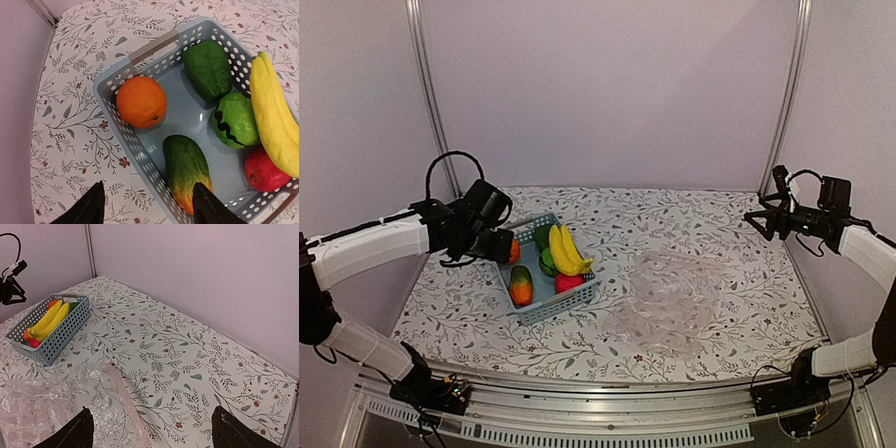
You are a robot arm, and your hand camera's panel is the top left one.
the orange @ [141, 102] span across (centimeters):
6.9
the orange @ [141, 102] z distance from camera (centimeters):
20.1
